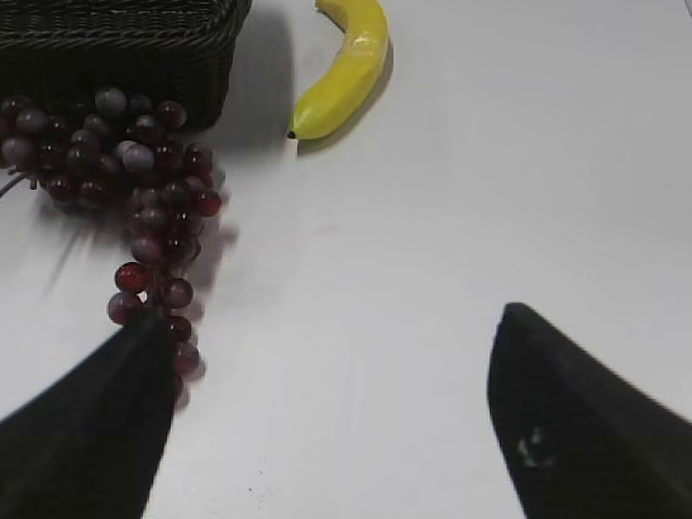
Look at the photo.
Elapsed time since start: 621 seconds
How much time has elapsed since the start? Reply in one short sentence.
621 seconds have elapsed since the start.
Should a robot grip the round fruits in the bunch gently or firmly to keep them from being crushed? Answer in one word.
Gently
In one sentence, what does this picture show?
A gripper's two dark fingers reach over a white surface where a bunch of dark red grapes, a yellow banana and part of a black basket can be seen.
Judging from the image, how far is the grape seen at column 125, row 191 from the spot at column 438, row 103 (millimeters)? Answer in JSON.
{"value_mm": 243}
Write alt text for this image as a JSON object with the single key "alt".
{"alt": "Dark red grapes, a yellow banana and the edge of a black basket on a white surface, with dark gripper fingers in the foreground"}
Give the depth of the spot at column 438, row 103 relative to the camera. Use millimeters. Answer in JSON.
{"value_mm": 475}
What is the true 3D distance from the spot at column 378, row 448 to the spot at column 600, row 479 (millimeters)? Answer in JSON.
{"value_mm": 262}
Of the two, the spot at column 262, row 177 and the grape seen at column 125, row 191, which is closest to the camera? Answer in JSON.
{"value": "grape seen at column 125, row 191"}
